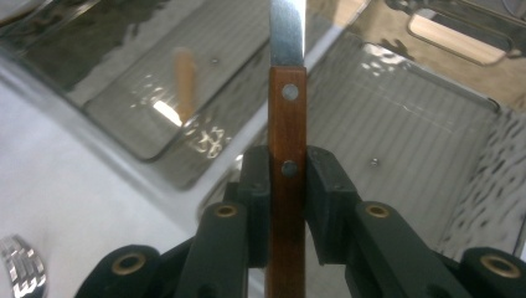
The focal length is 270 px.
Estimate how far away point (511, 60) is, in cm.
22.8
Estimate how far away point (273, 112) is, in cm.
8.3
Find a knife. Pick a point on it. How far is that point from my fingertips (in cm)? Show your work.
Where the fingertips would meet: pixel (284, 164), depth ≈ 11.2 cm
Knife: pixel (285, 124), depth ≈ 8.3 cm
Ahead = object depth - fingertip depth = 8.3 - 11.2 = -2.9 cm
Right of the fingertips ≈ -0.2 cm
Down from the fingertips ≈ -1.4 cm
Total distance = √(ahead² + right² + down²) = √((-2.9)² + (-0.2)² + (-1.4)²) = 3.2 cm
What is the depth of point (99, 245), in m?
0.221
